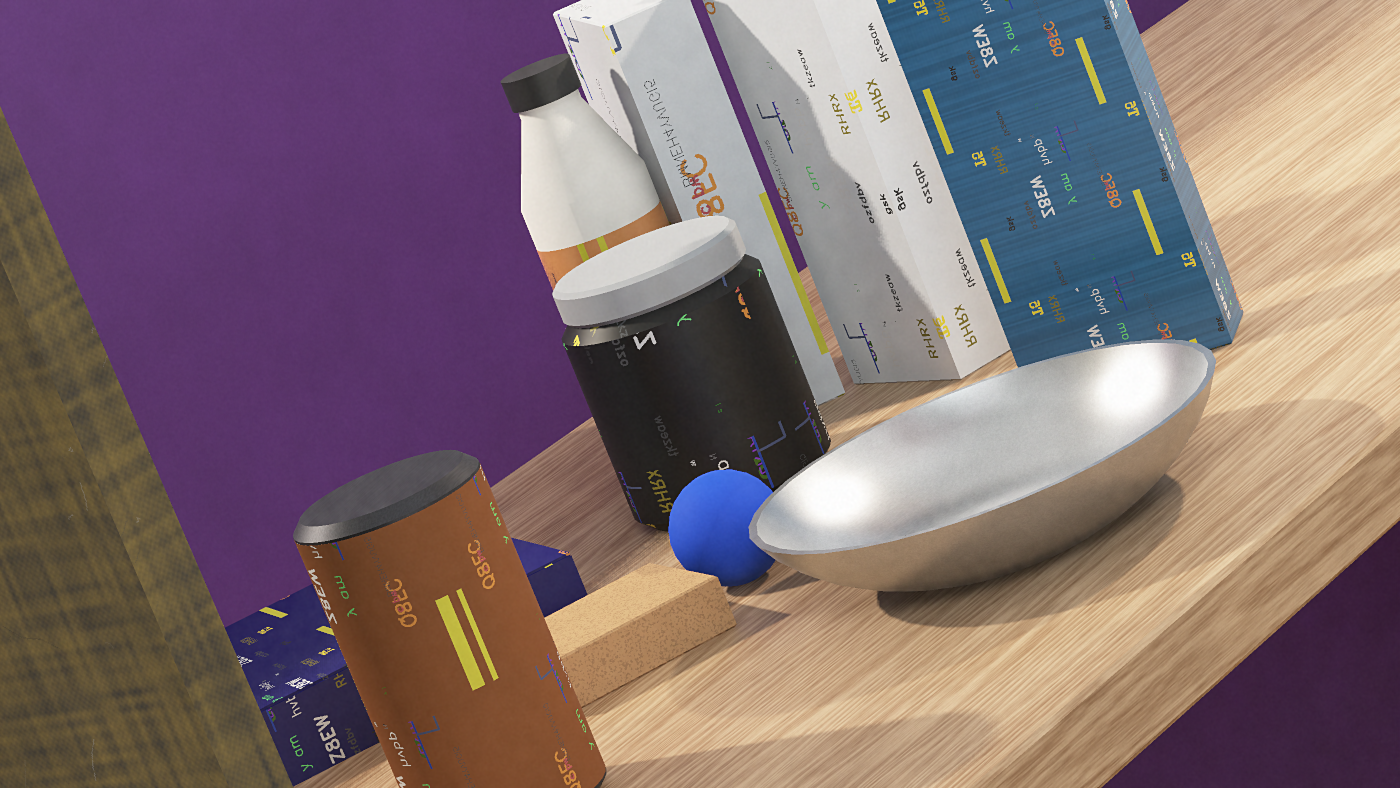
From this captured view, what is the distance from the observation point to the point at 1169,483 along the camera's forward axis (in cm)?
177.5

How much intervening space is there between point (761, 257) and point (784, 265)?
10 millimetres

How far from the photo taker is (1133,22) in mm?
1923

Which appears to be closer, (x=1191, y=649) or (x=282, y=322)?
(x=1191, y=649)

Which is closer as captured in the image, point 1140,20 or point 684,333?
point 684,333

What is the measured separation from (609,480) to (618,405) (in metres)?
0.140

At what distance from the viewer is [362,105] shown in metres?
2.489

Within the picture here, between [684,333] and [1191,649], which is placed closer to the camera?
[1191,649]

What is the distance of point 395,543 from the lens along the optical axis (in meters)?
1.639

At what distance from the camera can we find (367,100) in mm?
2492

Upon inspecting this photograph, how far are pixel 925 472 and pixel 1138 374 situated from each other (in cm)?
8.6

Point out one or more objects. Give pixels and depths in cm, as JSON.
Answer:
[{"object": "bowl", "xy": [989, 468], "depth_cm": 184.0}, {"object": "jar", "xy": [687, 364], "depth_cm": 193.6}]

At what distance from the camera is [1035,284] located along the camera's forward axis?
192.8 centimetres

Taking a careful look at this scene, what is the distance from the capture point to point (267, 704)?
1830 millimetres

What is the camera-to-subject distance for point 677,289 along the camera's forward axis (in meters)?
1.934

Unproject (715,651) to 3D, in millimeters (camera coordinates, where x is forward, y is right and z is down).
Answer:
(1793, 5, 91)

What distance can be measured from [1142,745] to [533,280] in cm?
99.1

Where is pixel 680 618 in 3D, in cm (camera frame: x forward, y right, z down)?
(180.2, -0.7, 8.0)
